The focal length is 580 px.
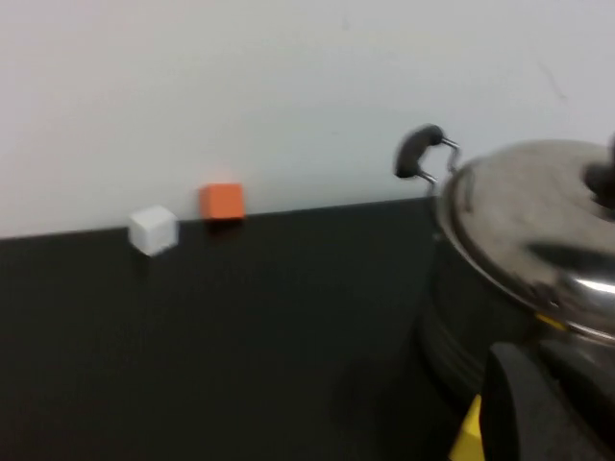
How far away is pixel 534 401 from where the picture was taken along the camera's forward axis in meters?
0.09

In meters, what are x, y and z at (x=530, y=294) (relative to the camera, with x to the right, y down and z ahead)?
(0.114, 0.026, 0.295)

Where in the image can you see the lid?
(538, 212)

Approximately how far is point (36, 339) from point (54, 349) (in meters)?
0.01

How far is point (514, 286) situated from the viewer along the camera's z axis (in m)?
0.30

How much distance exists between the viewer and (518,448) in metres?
0.08

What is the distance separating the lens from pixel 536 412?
85 mm

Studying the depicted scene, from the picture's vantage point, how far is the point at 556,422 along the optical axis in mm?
83

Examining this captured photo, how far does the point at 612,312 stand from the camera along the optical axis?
0.919ft

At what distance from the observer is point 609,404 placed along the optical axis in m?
0.09

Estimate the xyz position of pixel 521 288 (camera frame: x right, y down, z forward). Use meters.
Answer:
(0.111, 0.023, 0.299)

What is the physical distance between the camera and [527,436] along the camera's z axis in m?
0.08

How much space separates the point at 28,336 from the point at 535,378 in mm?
369

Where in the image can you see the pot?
(461, 327)
